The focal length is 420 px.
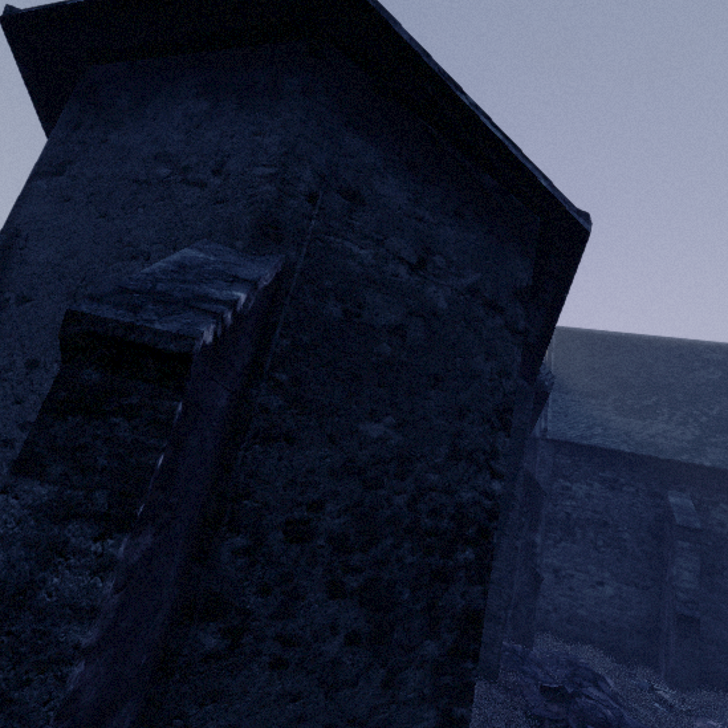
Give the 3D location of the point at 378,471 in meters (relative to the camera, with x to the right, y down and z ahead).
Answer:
(0.13, 0.95, 3.72)

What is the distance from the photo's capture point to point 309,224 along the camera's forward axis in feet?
12.0

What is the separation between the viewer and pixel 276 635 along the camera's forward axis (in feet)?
10.1

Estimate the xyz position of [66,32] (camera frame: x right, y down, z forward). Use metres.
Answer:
(-3.02, -3.37, 4.42)

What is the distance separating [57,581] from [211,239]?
257cm

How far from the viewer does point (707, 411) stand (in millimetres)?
16161

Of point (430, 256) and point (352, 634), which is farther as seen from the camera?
point (430, 256)

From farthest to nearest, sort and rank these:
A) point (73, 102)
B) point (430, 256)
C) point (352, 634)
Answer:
point (73, 102) > point (430, 256) > point (352, 634)

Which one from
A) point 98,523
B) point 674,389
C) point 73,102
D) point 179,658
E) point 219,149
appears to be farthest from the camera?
point 674,389

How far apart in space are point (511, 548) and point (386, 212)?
334 inches

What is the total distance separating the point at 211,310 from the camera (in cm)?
237

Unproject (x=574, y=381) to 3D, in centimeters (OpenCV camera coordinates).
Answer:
(904, 76, 1814)

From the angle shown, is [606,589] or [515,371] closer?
[515,371]

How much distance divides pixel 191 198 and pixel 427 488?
3.36 metres

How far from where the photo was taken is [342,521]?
347cm

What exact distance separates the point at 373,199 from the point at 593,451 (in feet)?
49.0

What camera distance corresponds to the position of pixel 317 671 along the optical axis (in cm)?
320

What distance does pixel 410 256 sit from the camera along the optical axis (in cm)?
423

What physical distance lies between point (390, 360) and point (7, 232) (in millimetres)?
4004

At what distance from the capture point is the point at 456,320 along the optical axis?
4477 millimetres

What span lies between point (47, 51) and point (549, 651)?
15.6 meters

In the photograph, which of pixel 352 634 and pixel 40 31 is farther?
pixel 40 31

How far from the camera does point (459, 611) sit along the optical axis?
4.03m
